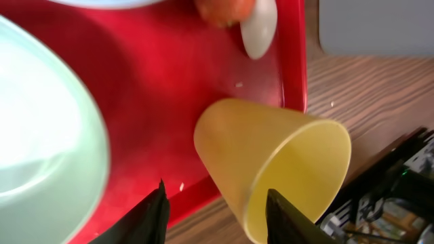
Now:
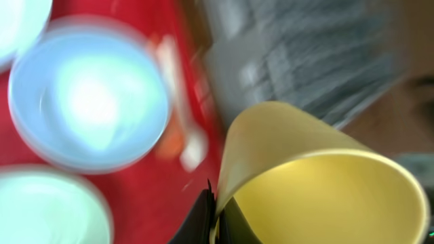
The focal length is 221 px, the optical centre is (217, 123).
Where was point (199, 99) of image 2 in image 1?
out of view
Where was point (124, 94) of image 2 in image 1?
out of view
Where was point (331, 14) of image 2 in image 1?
out of view
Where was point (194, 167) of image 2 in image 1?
[257, 58]
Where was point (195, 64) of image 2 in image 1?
out of view
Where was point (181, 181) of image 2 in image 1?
[235, 77]
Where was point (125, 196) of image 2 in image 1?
[148, 84]
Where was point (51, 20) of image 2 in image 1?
out of view
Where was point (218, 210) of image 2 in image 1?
on the gripper
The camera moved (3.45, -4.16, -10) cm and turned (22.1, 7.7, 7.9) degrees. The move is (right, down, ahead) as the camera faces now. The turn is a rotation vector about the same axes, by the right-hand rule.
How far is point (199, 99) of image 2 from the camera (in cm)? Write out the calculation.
Match in image 1: out of view, so can't triangulate
Depth by eye: about 28.7 cm
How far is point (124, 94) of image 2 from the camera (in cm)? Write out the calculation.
Match in image 1: out of view, so can't triangulate
Depth by eye: about 23.6 cm
